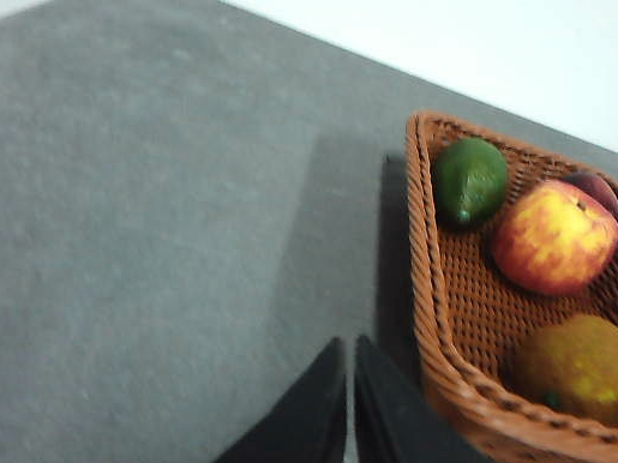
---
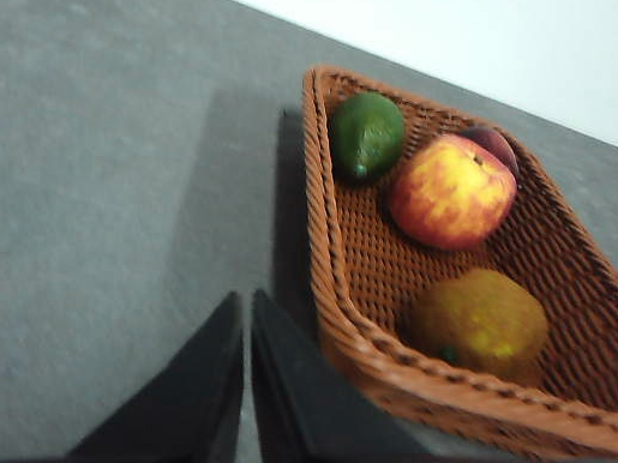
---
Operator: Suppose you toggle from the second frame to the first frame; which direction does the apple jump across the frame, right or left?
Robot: Right
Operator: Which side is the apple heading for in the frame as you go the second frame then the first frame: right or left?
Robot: Right
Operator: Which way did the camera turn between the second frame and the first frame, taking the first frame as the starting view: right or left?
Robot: Right
